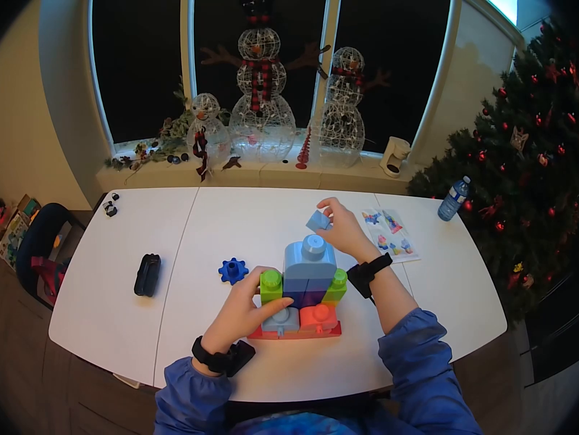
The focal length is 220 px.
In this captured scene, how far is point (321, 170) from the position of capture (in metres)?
1.420

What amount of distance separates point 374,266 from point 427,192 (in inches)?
37.74

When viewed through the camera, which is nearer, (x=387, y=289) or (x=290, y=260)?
(x=290, y=260)

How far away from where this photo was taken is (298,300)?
13.66 inches

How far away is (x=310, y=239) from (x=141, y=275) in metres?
0.432

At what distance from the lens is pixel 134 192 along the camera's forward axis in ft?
2.064

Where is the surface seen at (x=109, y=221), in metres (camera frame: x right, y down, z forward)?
(-0.547, 0.010, 0.516)

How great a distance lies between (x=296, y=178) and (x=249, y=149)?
1.161ft

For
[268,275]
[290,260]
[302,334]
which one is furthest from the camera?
[302,334]

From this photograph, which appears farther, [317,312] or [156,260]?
[156,260]

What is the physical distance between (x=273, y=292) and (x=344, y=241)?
16.0 centimetres

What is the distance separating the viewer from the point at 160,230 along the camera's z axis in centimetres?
54.1

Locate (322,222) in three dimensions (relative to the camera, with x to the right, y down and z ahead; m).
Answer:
(0.068, 0.010, 0.459)

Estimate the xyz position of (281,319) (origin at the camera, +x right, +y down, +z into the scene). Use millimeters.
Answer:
(-11, 154, 313)

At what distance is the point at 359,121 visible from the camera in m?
1.291

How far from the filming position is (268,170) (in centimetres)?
140.0

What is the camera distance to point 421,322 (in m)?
0.274

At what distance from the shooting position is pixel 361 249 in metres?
0.370

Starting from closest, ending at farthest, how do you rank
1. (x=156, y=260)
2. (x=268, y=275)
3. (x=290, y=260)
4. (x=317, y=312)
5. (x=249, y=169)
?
(x=290, y=260)
(x=268, y=275)
(x=317, y=312)
(x=156, y=260)
(x=249, y=169)

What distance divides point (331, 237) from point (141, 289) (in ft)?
1.426

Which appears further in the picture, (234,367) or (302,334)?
(302,334)

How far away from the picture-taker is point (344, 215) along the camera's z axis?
1.330 feet

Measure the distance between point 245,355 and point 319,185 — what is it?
124.6 centimetres
